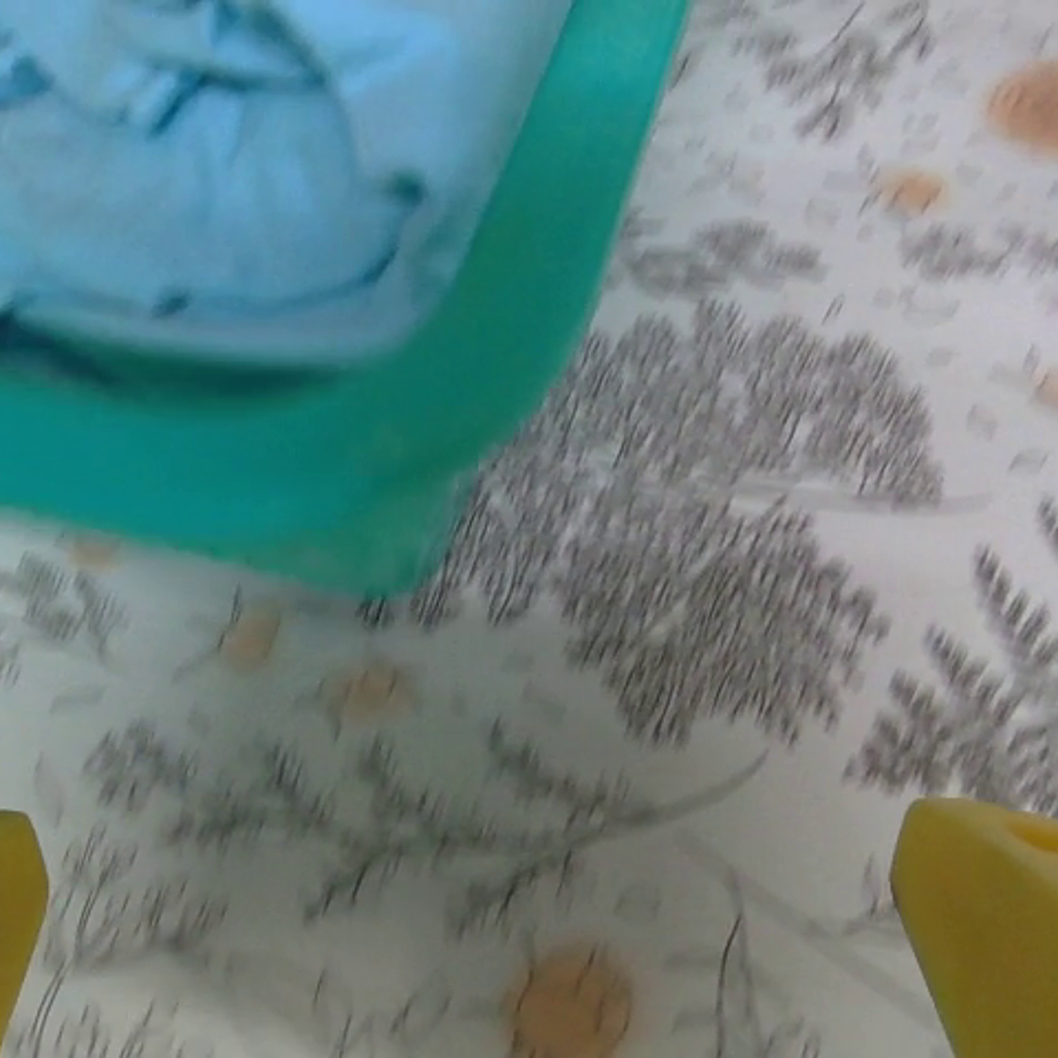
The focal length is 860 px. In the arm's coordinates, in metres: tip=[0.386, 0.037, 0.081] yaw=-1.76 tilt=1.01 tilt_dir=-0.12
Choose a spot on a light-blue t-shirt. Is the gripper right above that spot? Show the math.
Light-blue t-shirt: at (179, 177)
Where the gripper would land: (511, 923)
Gap right in the picture ≈ -0.067 m
Gap up in the picture ≈ 0.154 m
Picture right, in the arm's axes = (cos(yaw), sin(yaw)) = (cos(-1.76), sin(-1.76)) = (-0.188, -0.982)
Picture up, in the arm's axes = (-sin(yaw), cos(yaw)) = (0.982, -0.188)
Move = gap right × picture right + gap up × picture up = -0.067 × (-0.188, -0.982) + 0.154 × (0.982, -0.188) = (0.164, 0.037) m
Target = tip + move = (0.386, 0.037) + (0.164, 0.037) = (0.550, 0.074) m
Distance to move = √(0.164² + 0.037²) = 0.168 m
Lined up (within 0.02 m)? 0.168 ≥ 0.02, so no
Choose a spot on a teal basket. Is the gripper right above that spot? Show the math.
Teal basket: at (289, 463)
Where the gripper would land: (511, 923)
Gap right in the picture ≈ -0.010 m
Gap up in the picture ≈ 0.021 m
Picture right, in the arm's axes = (cos(yaw), sin(yaw)) = (cos(-1.76), sin(-1.76)) = (-0.188, -0.982)
Picture up, in the arm's axes = (-sin(yaw), cos(yaw)) = (0.982, -0.188)
Move = gap right × picture right + gap up × picture up = -0.010 × (-0.188, -0.982) + 0.021 × (0.982, -0.188) = (0.023, 0.006) m
Target = tip + move = (0.386, 0.037) + (0.023, 0.006) = (0.409, 0.043) m
Distance to move = √(0.023² + 0.006²) = 0.024 m
Lined up (within 0.02 m)? 0.024 ≥ 0.02, so no
